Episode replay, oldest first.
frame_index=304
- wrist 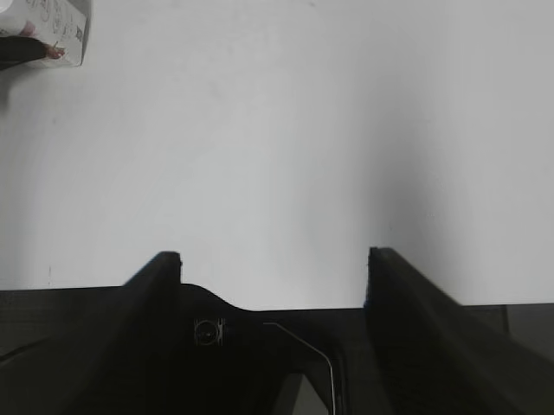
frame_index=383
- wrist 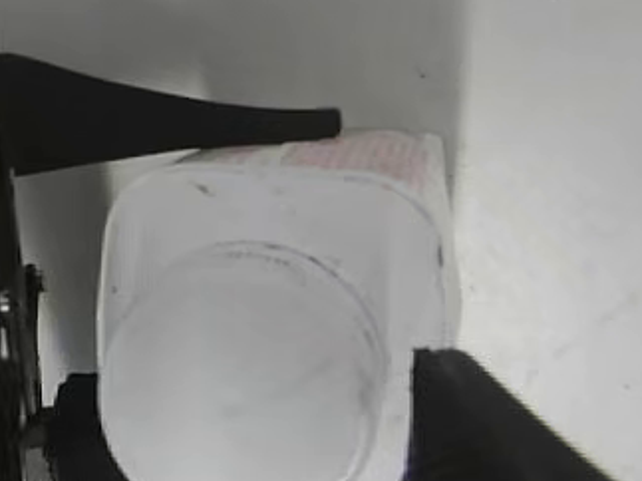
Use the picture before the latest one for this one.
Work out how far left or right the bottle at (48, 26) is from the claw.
18.4 centimetres to the left.

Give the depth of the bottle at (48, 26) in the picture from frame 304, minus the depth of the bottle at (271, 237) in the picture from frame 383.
22.0 centimetres.

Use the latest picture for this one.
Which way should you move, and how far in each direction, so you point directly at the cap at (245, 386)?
0.4 centimetres to the right; 0.4 centimetres up.

